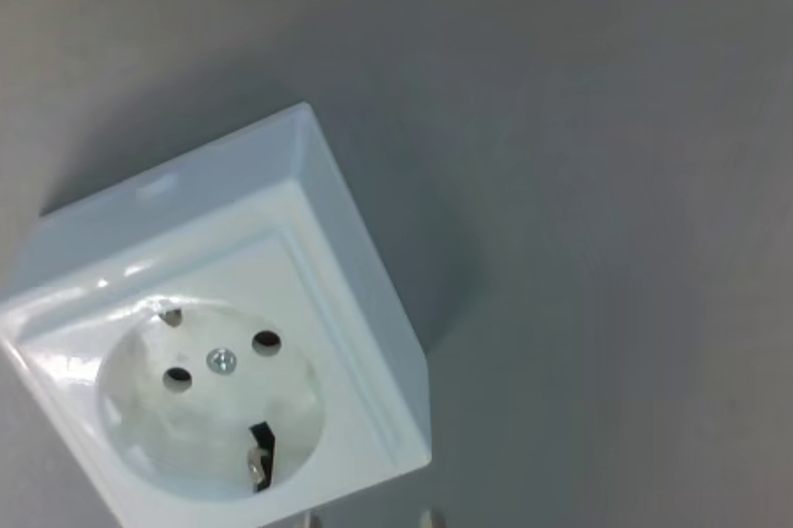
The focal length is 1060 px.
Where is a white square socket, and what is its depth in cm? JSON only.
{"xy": [200, 319], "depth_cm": 19.5}
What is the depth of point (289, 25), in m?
0.21
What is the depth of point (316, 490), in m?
0.20
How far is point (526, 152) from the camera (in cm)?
21.9
